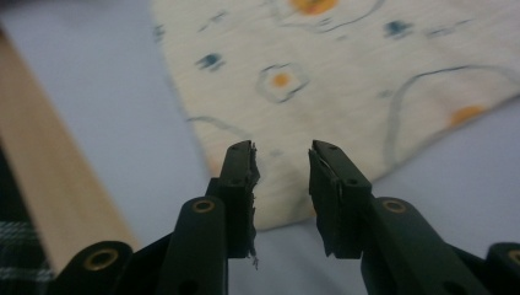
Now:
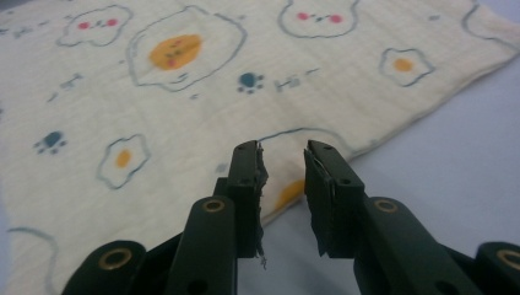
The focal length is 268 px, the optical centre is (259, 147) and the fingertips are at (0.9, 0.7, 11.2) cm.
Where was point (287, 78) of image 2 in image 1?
[438, 26]
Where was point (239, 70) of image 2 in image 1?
[386, 18]
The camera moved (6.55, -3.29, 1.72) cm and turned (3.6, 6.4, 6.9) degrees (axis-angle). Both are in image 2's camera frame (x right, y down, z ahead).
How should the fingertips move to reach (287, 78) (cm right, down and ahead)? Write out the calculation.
In image 1: (438, 26)
Lens distortion: small
With the camera's turn undone = (438, 26) rotated by (-3.6, -6.4, -6.9) degrees = (381, 35)
Disparity in x = 381 − 287 = 94 px
Pixels from centre = 381 − 259 = 122 px
Depth = (focal length × move right − pixels from centre × move ahead) / disparity = (268 × 6.55 − 122 × 1.72) / 94 = (1755.4 − 209.84) / 94 = 1545.56 / 94 = 16.4 cm
Right of the camera = (x − centre x) × depth / focal length = (287 − 259) × 16.4 / 268 = 1.7 cm
Down from the camera = (y − centre y) × depth / focal length = (78 − 147) × 16.4 / 268 = -4.2 cm
Offset = (right, down, depth) − fingertips = (1.7, -4.2, 16.4) − (0.9, 0.7, 11.2) = (0.8, -4.9, 5.2) cm
Is that point where the fingertips would close? no
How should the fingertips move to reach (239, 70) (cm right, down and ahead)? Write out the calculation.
In image 1: (386, 18)
Lens distortion: small
With the camera's turn undone = (386, 18) rotated by (-3.6, -6.4, -6.9) degrees = (334, 31)
Disparity in x = 334 − 239 = 95 px
Pixels from centre = 334 − 259 = 75 px
Depth = (focal length × move right − pixels from centre × move ahead) / disparity = (268 × 6.55 − 75 × 1.72) / 95 = (1755.4 − 129) / 95 = 1626.4 / 95 = 17.1 cm
Right of the camera = (x − centre x) × depth / focal length = (239 − 259) × 17.1 / 268 = -1.3 cm
Down from the camera = (y − centre y) × depth / focal length = (70 − 147) × 17.1 / 268 = -4.9 cm
Offset = (right, down, depth) − fingertips = (-1.3, -4.9, 17.1) − (0.9, 0.7, 11.2) = (-2.2, -5.6, 5.9) cm
Is that point where the fingertips would close? no
